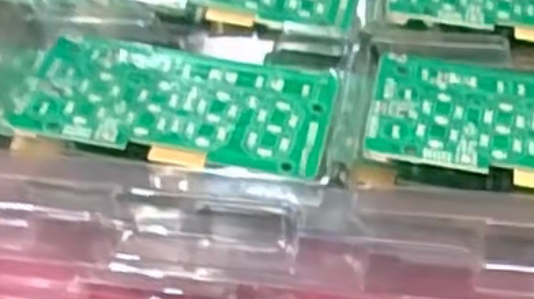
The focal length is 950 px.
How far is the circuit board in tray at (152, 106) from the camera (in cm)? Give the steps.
Endpoints: (34, 80), (328, 126)
True size ≈ 9.4 cm
Size in pixels = √((328 - 34)² + (126 - 80)²) = 298 px
Depth = focal length · true size / size in pixels = 950 · 9.4 / 298 = 30.0 cm
